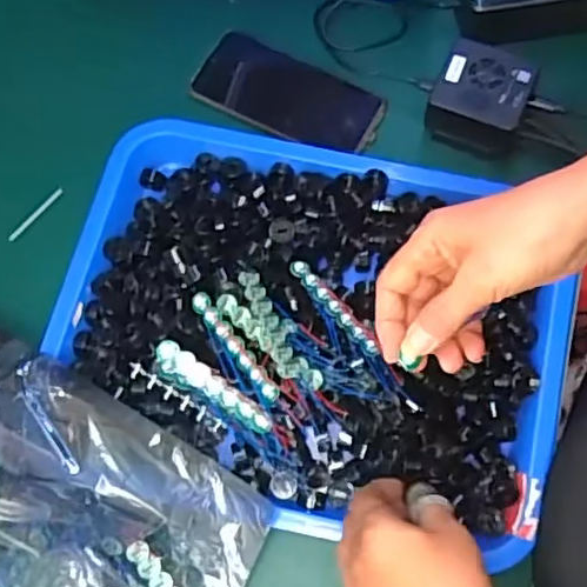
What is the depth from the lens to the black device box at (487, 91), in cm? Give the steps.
Edges: (499, 48), (459, 148)
True size parallel to the image plane: about 9.1 cm
Apparent size = sqrt((499 - 459)^2 + (148 - 48)^2) = 108 px
Focal length: about 700 px
Depth = focal length * true size / apparent size = 700 * 9.1 / 108 = 59.0 cm
